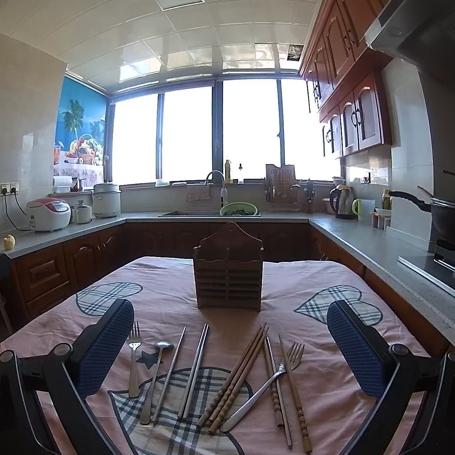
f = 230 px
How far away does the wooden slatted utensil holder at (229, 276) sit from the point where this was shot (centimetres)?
Approx. 47.3 cm.
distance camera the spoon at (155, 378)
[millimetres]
Approx. 272 mm.
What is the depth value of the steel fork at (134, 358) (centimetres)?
Approx. 30.9 cm.
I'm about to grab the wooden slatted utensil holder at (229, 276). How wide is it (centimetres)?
Approx. 14.2 cm.
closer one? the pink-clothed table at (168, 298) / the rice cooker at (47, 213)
The pink-clothed table.
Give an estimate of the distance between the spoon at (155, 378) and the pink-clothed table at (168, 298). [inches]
Approx. 10.7 in.
